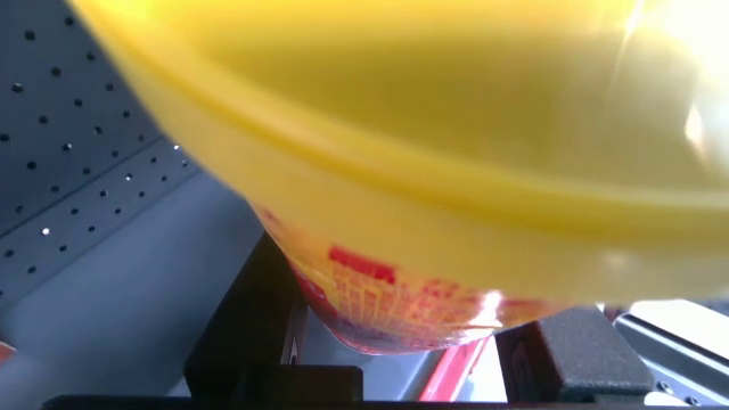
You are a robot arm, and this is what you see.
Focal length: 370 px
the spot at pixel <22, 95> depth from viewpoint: 24 cm.
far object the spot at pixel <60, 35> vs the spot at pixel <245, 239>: The spot at pixel <245, 239>.
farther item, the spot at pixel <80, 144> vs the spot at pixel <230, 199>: The spot at pixel <230, 199>.
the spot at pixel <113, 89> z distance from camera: 27 cm.
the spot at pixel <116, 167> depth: 30 cm.
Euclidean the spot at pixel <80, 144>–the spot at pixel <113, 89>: 5 cm.
